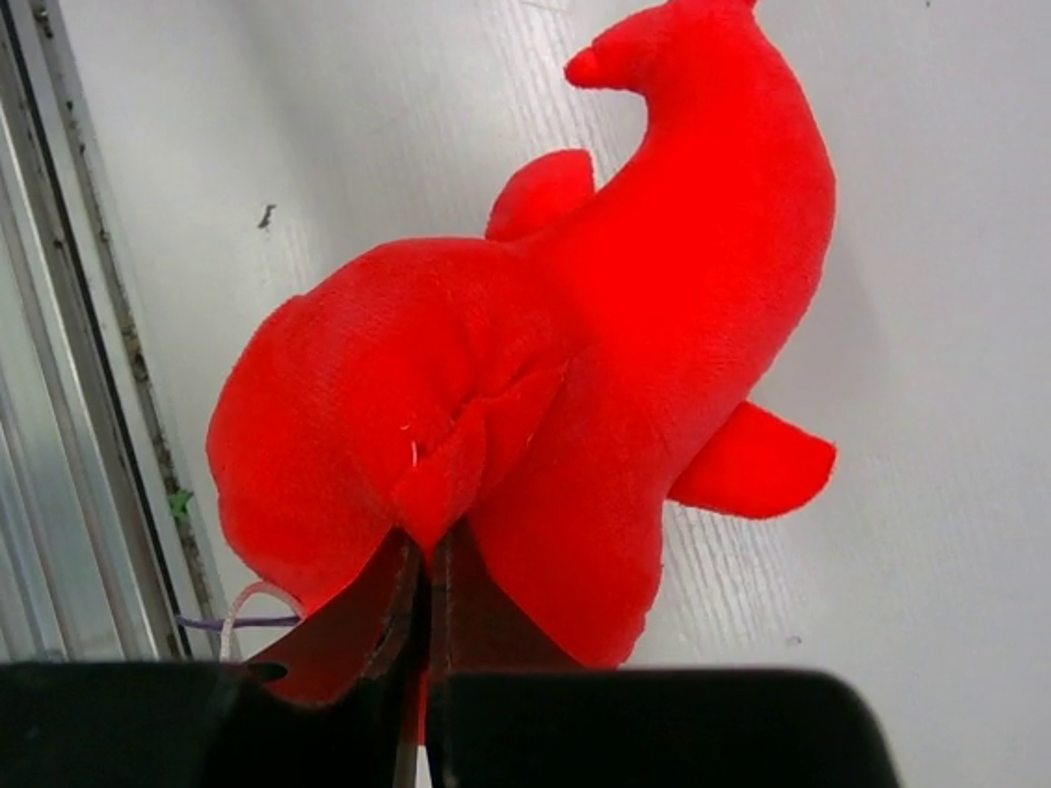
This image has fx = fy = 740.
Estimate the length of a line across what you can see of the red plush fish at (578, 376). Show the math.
Actual size ~ 16.3 cm
Edges: (302, 611), (829, 163)
Size in pixels = sqrt((829 - 302)**2 + (611 - 163)**2) = 692 px
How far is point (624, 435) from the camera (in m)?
0.16
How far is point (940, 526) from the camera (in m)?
0.29
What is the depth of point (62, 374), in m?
0.35
